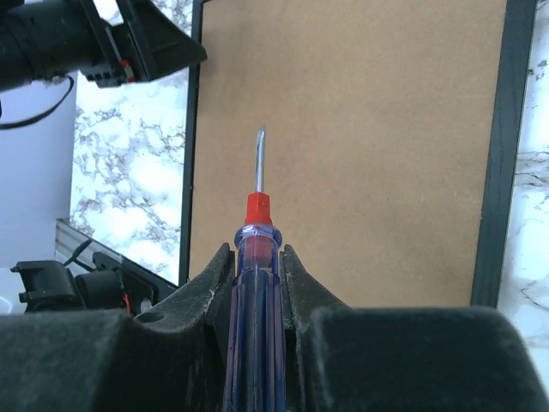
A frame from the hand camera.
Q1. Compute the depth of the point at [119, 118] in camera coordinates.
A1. 0.544 m

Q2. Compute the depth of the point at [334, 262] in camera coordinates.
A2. 0.294 m

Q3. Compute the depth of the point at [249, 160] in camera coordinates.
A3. 0.353 m

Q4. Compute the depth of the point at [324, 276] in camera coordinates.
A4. 0.300 m

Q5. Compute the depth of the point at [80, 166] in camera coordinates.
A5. 0.644 m

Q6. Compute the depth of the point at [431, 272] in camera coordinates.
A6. 0.244 m

